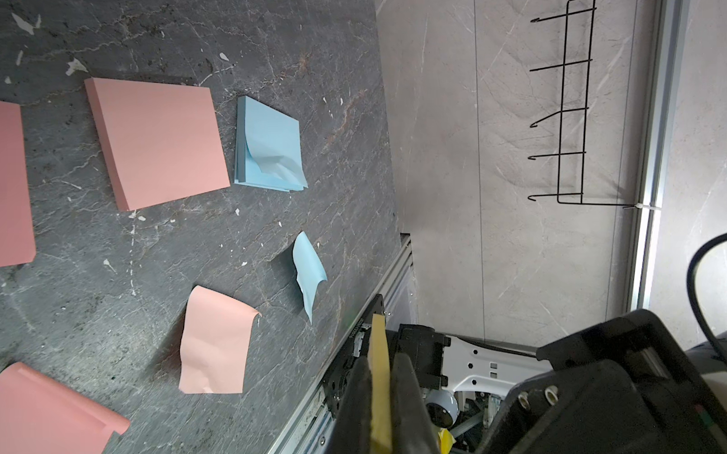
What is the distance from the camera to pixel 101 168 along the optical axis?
197 millimetres

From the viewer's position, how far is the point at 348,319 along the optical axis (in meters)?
0.490

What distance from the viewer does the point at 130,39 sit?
8.07 inches

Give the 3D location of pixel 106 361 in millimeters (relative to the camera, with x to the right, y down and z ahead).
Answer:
(-160, 78, 207)

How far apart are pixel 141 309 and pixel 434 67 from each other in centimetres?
60.4

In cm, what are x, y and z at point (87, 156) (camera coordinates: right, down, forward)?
(-16.4, -4.0, 19.0)

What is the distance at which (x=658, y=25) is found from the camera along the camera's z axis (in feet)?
1.375

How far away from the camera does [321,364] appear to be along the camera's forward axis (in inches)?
16.73

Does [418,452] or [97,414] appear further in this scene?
[97,414]

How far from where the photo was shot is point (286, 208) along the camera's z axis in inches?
13.80

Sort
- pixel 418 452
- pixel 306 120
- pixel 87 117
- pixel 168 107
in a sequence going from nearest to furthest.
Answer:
pixel 418 452, pixel 87 117, pixel 168 107, pixel 306 120

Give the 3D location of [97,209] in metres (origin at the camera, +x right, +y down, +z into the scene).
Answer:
(-0.162, -0.011, 0.196)

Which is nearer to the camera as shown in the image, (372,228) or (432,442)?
(432,442)

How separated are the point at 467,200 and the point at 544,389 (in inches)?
23.26

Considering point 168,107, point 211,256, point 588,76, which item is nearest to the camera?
point 168,107

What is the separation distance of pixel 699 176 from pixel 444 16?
1.704 ft

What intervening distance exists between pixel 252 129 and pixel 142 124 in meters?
0.092

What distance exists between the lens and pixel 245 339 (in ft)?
0.983

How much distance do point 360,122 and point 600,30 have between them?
429mm

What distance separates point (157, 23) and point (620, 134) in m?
0.668

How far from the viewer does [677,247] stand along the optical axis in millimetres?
522

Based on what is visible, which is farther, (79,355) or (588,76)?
(588,76)

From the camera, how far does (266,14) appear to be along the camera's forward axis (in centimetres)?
31.0
